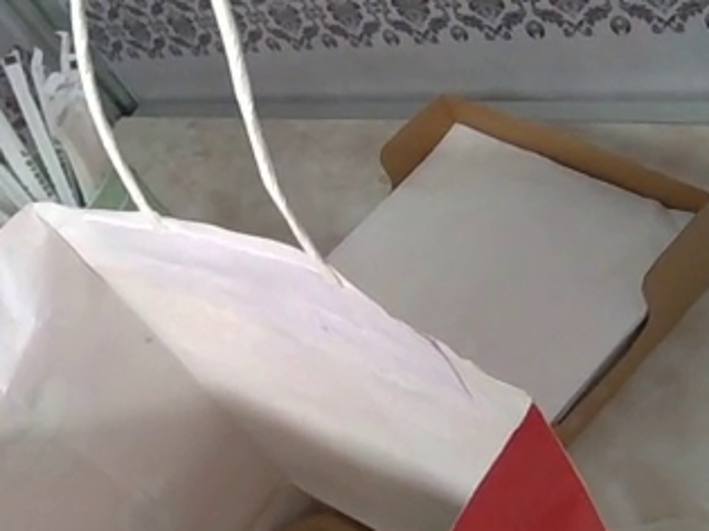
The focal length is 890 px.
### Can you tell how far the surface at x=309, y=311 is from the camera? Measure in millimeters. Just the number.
260

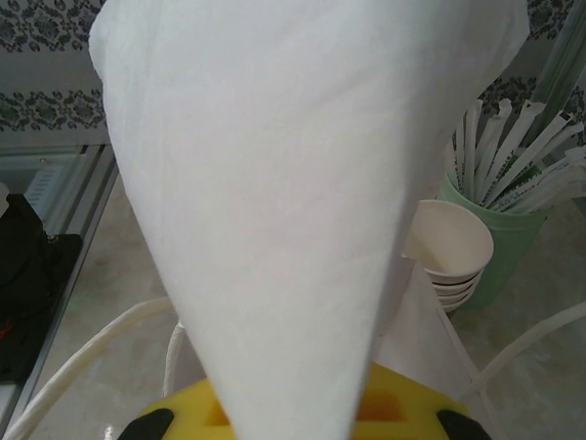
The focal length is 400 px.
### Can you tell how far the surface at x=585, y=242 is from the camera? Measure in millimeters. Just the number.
539

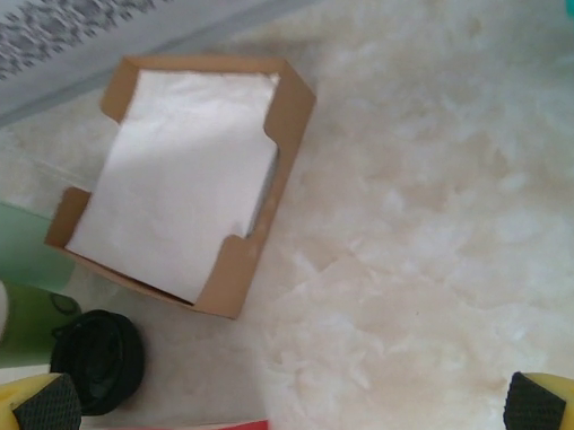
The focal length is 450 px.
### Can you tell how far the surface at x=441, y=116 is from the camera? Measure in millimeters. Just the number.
333

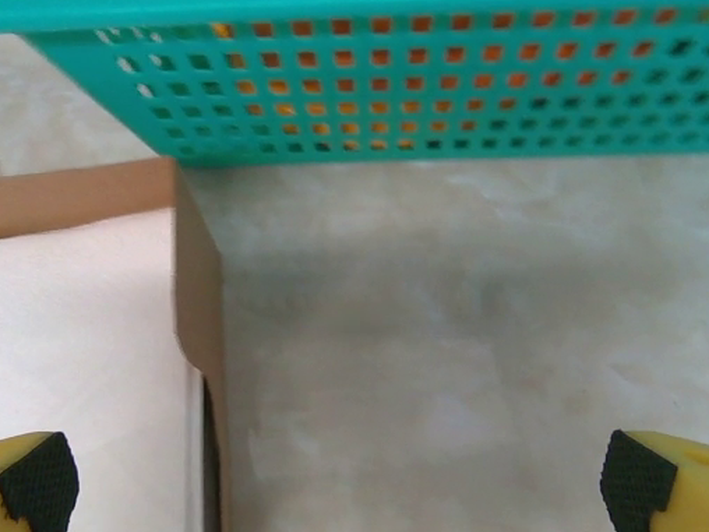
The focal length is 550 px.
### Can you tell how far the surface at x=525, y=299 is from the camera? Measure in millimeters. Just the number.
200

